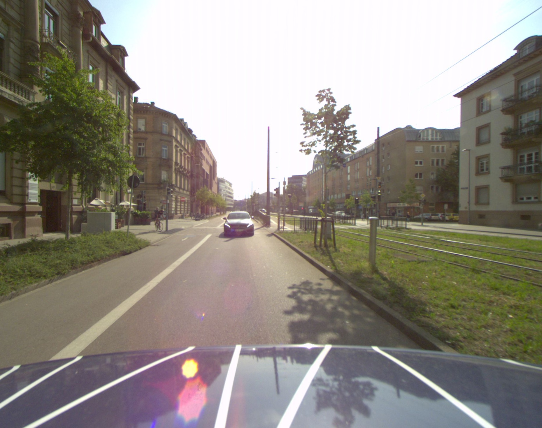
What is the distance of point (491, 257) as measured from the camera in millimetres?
10412

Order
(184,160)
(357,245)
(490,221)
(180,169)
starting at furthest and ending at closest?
(184,160)
(180,169)
(490,221)
(357,245)

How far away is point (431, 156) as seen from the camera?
58276 millimetres

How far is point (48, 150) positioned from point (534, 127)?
3542 centimetres

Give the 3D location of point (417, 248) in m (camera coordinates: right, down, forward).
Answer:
(6.27, 1.53, 12.66)

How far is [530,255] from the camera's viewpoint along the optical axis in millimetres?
11058

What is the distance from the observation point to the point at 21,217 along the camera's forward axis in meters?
11.4

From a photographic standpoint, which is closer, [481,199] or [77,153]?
[77,153]

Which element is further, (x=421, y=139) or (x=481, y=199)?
(x=421, y=139)

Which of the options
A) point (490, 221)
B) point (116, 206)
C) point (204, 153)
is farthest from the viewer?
point (204, 153)

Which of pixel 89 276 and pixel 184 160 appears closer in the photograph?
pixel 89 276

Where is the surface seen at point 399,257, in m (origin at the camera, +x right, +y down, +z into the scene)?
(4.26, 1.48, 9.73)

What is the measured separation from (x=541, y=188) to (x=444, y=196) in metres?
32.9

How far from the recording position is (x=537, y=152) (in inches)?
1017

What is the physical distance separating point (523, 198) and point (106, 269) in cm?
3366

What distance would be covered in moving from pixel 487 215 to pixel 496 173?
13.8 ft

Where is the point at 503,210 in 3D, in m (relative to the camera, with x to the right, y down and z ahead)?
(21.83, -0.34, 28.63)

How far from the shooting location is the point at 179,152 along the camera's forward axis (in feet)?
139

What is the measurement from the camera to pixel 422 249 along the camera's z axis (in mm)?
12241

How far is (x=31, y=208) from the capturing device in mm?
11764

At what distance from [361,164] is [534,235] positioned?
2403 inches

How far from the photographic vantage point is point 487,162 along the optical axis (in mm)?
30694

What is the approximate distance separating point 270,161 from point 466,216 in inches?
916
